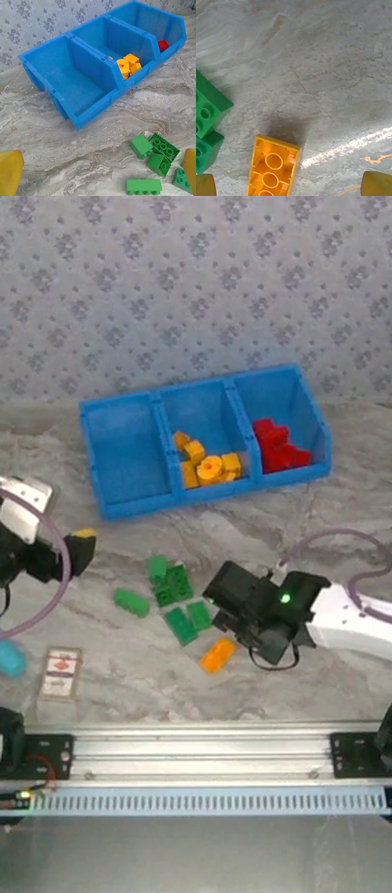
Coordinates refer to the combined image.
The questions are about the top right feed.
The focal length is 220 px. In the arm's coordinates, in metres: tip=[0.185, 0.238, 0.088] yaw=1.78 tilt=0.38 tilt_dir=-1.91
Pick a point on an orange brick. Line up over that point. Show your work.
Orange brick: at (271, 177)
Where the gripper would land: (320, 126)
Gap right in the picture ≈ -0.032 m
Gap up in the picture ≈ -0.038 m
Picture right, in the arm's axes = (cos(yaw), sin(yaw)) = (cos(1.78), sin(1.78)) = (-0.208, 0.978)
Picture up, in the arm's axes = (-sin(yaw), cos(yaw)) = (-0.978, -0.208)
Move = gap right × picture right + gap up × picture up = -0.032 × (-0.208, 0.978) + (-0.038) × (-0.978, -0.208) = (0.044, -0.023) m
Goal = tip + move = (0.185, 0.238) + (0.044, -0.023) = (0.229, 0.215) m
Distance to move = √(0.044² + (-0.023)²) = 0.050 m
Lined up before moving (within 0.02 m)? 0.050 ≥ 0.02, so no
